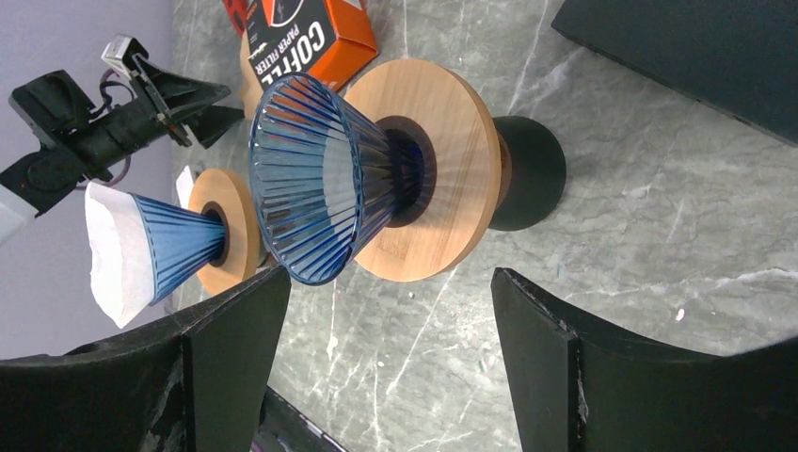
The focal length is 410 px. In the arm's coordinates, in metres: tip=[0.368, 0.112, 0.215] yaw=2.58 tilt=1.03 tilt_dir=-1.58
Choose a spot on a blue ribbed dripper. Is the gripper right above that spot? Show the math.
Blue ribbed dripper: at (333, 173)
Going straight down, the gripper lands at: (580, 238)
Gap right in the picture ≈ -0.085 m
Gap up in the picture ≈ 0.042 m
Picture right, in the arm's axes = (cos(yaw), sin(yaw)) = (cos(2.58), sin(2.58)) = (-0.846, 0.533)
Picture up, in the arm's axes = (-sin(yaw), cos(yaw)) = (-0.533, -0.846)
Move = gap right × picture right + gap up × picture up = -0.085 × (-0.846, 0.533) + 0.042 × (-0.533, -0.846) = (0.050, -0.081) m
Goal = tip + move = (0.368, 0.112) + (0.050, -0.081) = (0.418, 0.031) m
Distance to move = √(0.050² + (-0.081)²) = 0.095 m
Lined up (within 0.02 m)? 0.095 ≥ 0.02, so no
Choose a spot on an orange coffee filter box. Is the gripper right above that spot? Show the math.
Orange coffee filter box: at (309, 37)
Going straight down, the gripper lands at: (580, 238)
Gap right in the picture ≈ -0.245 m
Gap up in the picture ≈ 0.190 m
Picture right, in the arm's axes = (cos(yaw), sin(yaw)) = (cos(2.58), sin(2.58)) = (-0.846, 0.533)
Picture up, in the arm's axes = (-sin(yaw), cos(yaw)) = (-0.533, -0.846)
Move = gap right × picture right + gap up × picture up = -0.245 × (-0.846, 0.533) + 0.190 × (-0.533, -0.846) = (0.106, -0.291) m
Goal = tip + move = (0.368, 0.112) + (0.106, -0.291) = (0.474, -0.179) m
Distance to move = √(0.106² + (-0.291)²) = 0.310 m
Lined up (within 0.02 m)? 0.310 ≥ 0.02, so no
